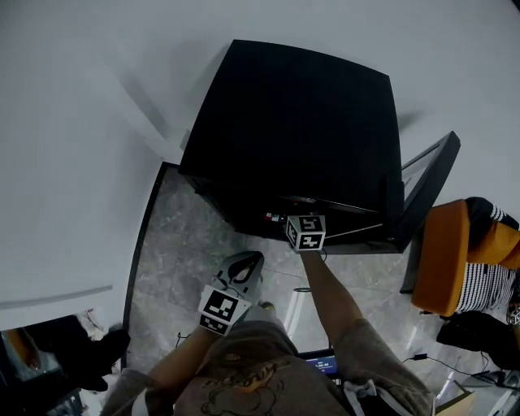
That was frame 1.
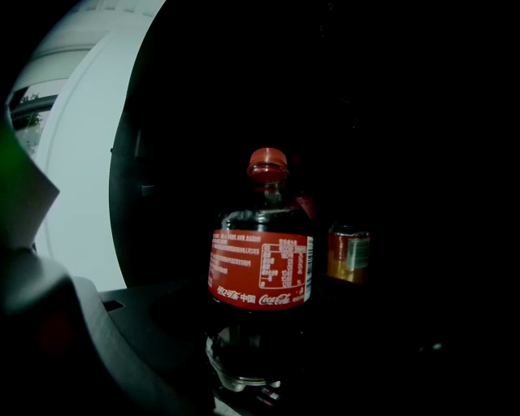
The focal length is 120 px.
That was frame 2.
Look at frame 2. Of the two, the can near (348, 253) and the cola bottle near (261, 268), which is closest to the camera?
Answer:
the cola bottle
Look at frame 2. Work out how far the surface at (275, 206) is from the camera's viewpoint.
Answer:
6.3 cm
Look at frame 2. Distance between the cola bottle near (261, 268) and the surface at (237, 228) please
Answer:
2.1 cm
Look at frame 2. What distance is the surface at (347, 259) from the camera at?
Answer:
11.6 cm
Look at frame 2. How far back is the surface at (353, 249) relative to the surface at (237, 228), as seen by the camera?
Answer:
5.7 cm
